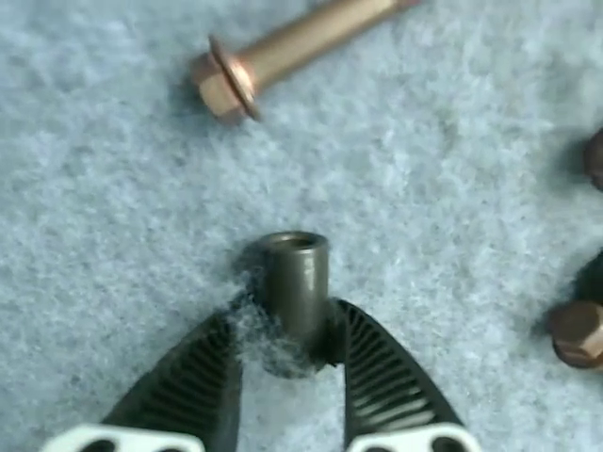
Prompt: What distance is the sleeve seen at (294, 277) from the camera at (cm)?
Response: 9.9

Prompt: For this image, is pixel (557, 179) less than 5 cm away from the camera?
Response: no

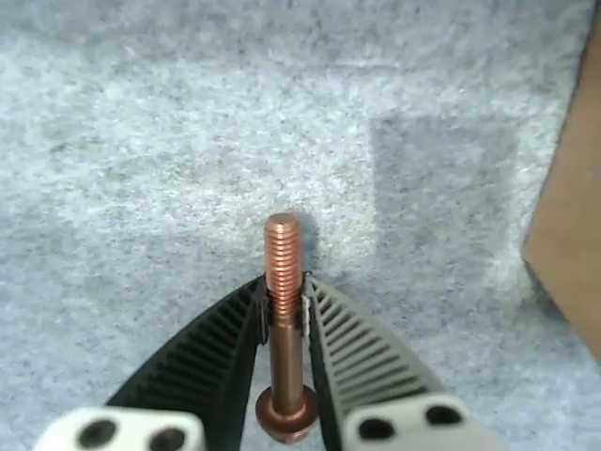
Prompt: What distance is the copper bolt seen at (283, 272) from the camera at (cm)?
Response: 11.5

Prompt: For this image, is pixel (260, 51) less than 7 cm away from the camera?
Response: no

